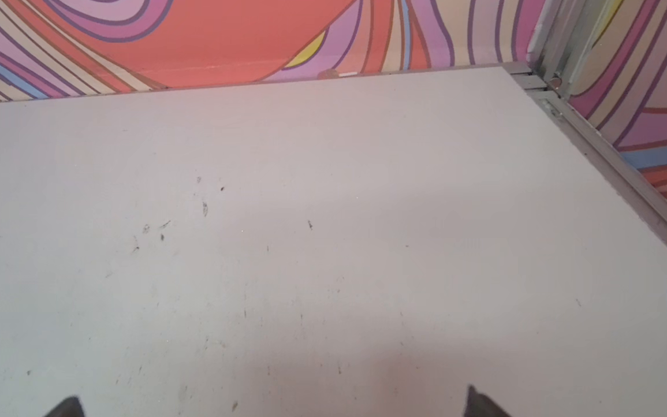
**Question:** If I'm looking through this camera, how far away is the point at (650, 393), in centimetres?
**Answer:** 20.7 cm

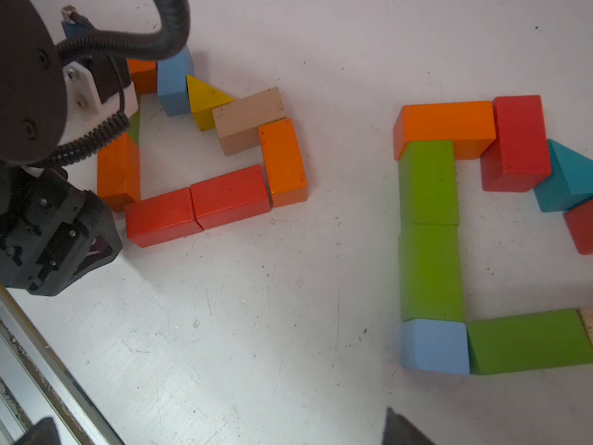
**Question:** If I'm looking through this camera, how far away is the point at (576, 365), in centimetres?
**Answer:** 23.9 cm

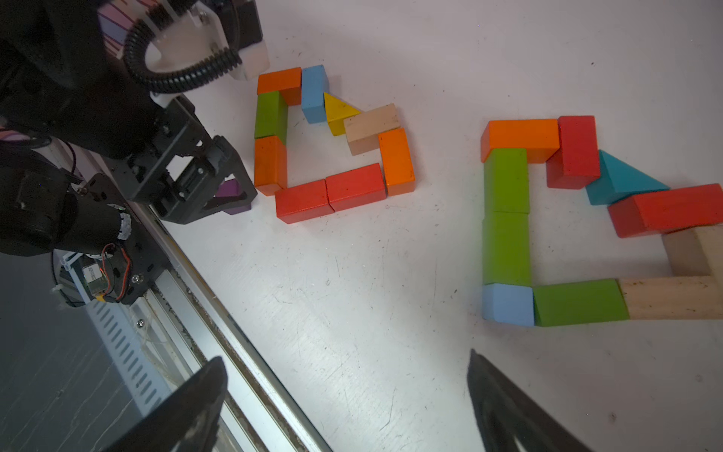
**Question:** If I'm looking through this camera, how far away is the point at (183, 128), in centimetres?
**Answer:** 16.5 cm

